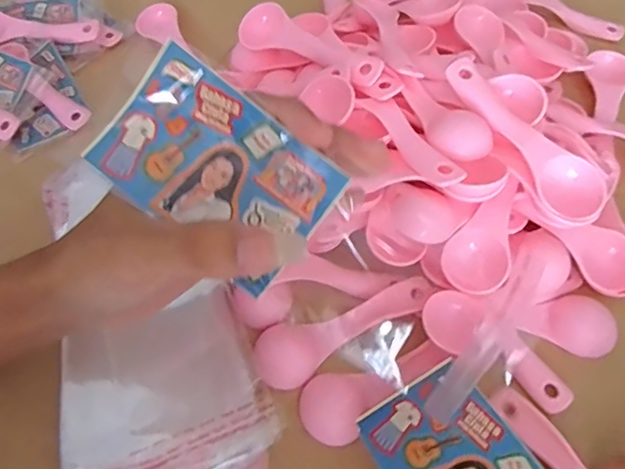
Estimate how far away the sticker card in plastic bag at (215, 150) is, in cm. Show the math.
Edge pixels: (125, 102), (305, 236)
Actual span across the view ≈ 8.8 cm
Span in pixels = sqrt((305 - 125)^2 + (236 - 102)^2) = 224 px
Focal length ≈ 520 px
Depth = focal length * actual span / span in pixels = 520 * 8.8 / 224 = 20.4 cm
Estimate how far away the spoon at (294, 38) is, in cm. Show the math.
Edge pixels: (241, 20), (384, 66)
Actual span across the view ≈ 10.0 cm
Span in pixels = sqrt((384 - 241)^2 + (66 - 20)^2) = 150 px
Depth = focal length * actual span / span in pixels = 520 * 10.0 / 150 = 34.7 cm
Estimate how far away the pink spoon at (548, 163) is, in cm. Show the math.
Edge pixels: (446, 76), (603, 208)
Actual span across the view ≈ 11.6 cm
Span in pixels = sqrt((603 - 446)^2 + (208 - 76)^2) = 205 px
Depth = focal length * actual span / span in pixels = 520 * 11.6 / 205 = 29.4 cm
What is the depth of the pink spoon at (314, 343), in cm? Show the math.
Edge pixels: (258, 374), (432, 287)
Actual span across the view ≈ 11.2 cm
Span in pixels = sqrt((432 - 258)^2 + (374 - 287)^2) = 195 px
Depth = focal length * actual span / span in pixels = 520 * 11.2 / 195 = 29.9 cm
